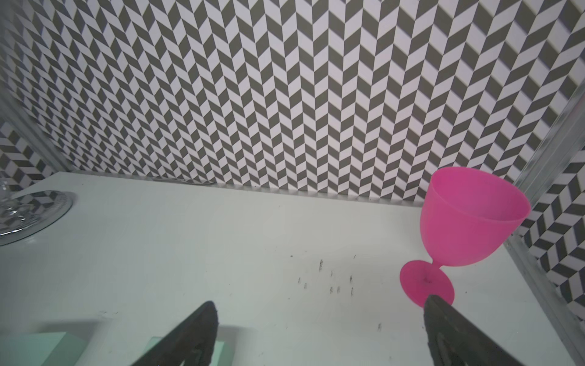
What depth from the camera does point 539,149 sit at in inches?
14.29

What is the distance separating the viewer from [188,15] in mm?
339

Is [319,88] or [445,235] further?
[319,88]

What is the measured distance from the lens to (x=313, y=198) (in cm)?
46.4

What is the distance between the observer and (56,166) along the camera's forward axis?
60.0 centimetres

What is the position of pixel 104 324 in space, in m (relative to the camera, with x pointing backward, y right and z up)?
(-0.281, -0.268, -0.174)

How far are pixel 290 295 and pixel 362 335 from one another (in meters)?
0.107

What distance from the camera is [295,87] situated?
0.371 metres

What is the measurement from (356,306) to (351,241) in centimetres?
10.9

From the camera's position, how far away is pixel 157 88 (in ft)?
1.378

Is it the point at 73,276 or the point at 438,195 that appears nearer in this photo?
the point at 438,195

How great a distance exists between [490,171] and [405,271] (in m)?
0.267

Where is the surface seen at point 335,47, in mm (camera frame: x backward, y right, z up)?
(-329, 60, 212)

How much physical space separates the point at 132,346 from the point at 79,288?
0.151 meters

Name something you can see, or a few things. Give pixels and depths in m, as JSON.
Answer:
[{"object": "goblet", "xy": [468, 221], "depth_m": 0.188}]

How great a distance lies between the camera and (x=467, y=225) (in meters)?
0.191

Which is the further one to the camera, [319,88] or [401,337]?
[319,88]

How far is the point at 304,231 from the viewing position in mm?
398
